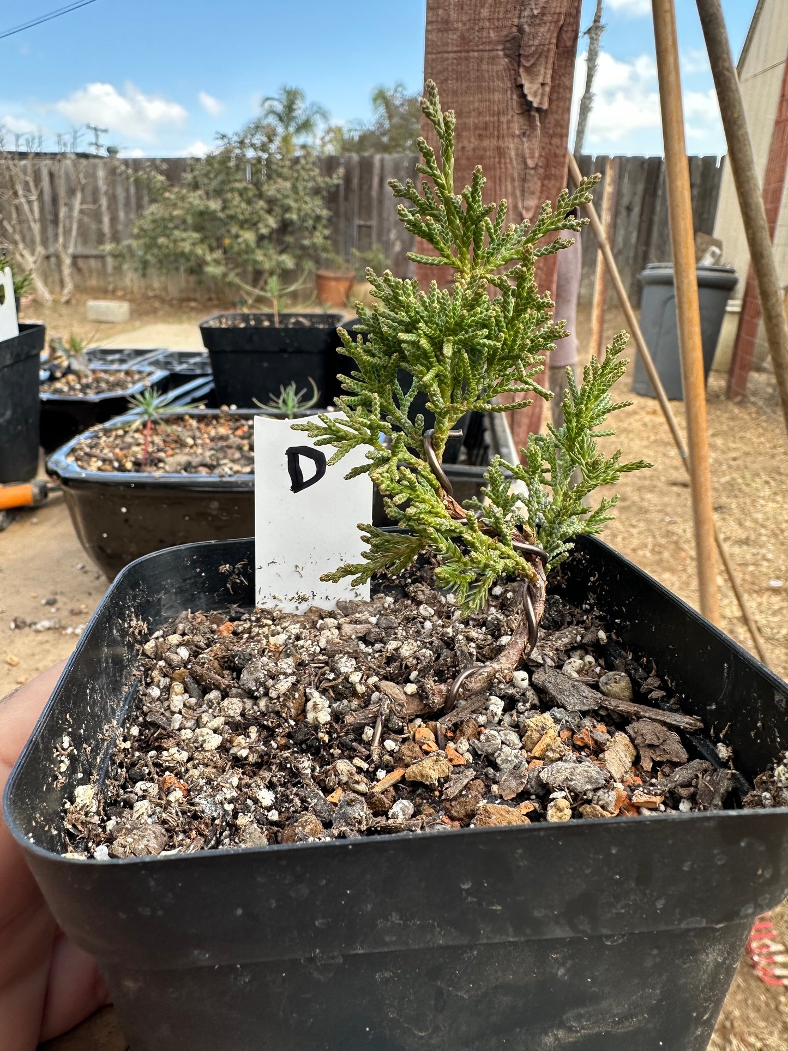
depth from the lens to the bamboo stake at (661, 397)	1.82 m
